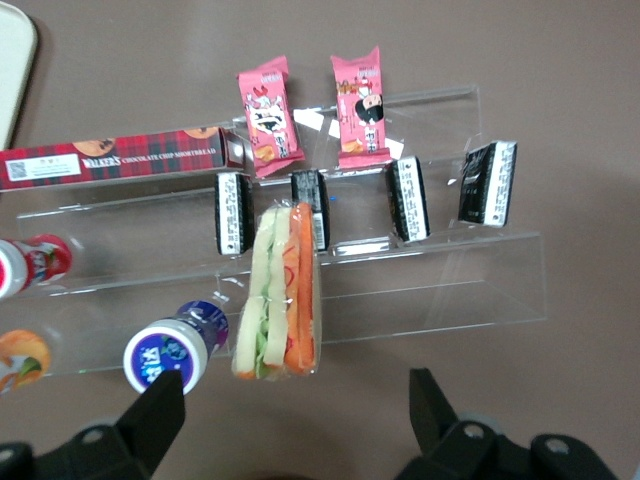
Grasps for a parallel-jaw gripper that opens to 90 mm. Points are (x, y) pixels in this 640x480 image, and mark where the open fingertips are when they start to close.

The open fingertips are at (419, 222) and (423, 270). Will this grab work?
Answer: Yes

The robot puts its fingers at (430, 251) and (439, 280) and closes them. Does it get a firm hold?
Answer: No

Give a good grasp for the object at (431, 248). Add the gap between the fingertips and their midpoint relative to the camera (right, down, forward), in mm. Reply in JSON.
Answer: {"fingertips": [[422, 229], [429, 259]], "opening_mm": 29, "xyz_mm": [96, 4, 367]}

